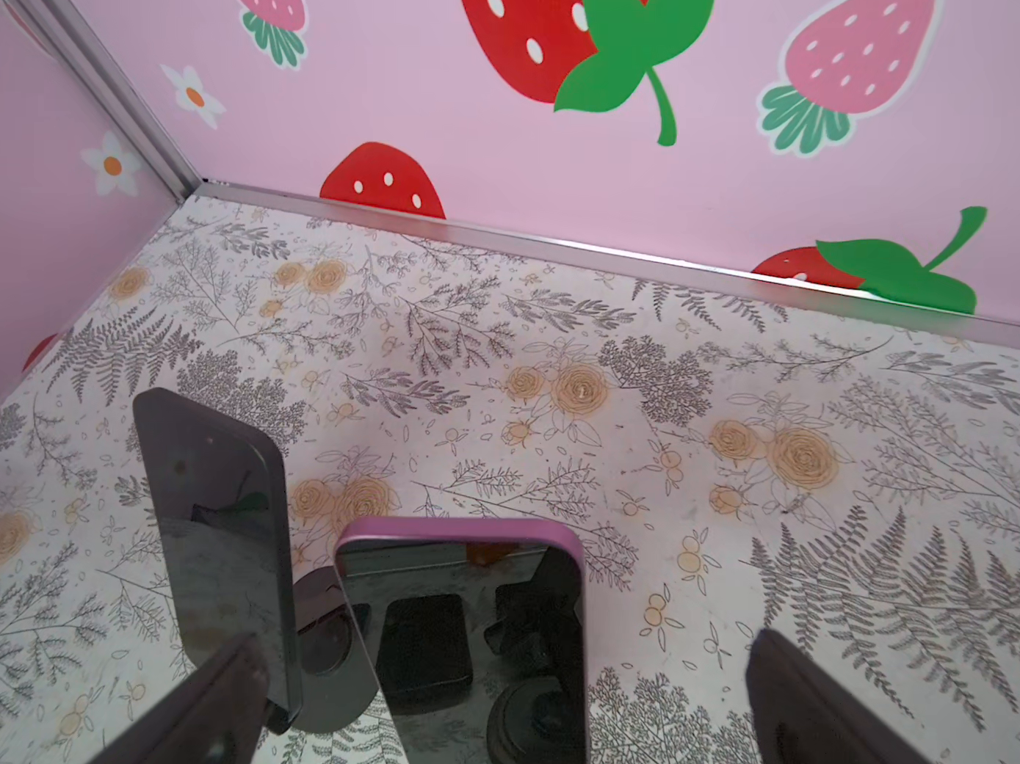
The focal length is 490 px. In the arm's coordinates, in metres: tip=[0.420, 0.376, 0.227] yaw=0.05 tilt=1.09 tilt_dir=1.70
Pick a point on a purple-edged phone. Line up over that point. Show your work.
Purple-edged phone: at (457, 685)
Spot straight below the gripper: (535, 698)
Offset right in the picture ≈ -0.025 m
Offset up in the picture ≈ 0.004 m
Picture right, in the arm's axes = (cos(yaw), sin(yaw)) = (cos(0.05), sin(0.05)) = (0.999, 0.050)
Picture up, in the arm's axes = (-sin(yaw), cos(yaw)) = (-0.050, 0.999)
Move = offset right × picture right + offset up × picture up = -0.025 × (0.999, 0.050) + 0.004 × (-0.050, 0.999) = (-0.025, 0.003) m
Goal = tip + move = (0.420, 0.376) + (-0.025, 0.003) = (0.395, 0.379) m
Distance to move = √((-0.025)² + 0.003²) = 0.025 m
Lined up to begin with (within 0.02 m)? 0.025 ≥ 0.02, so no
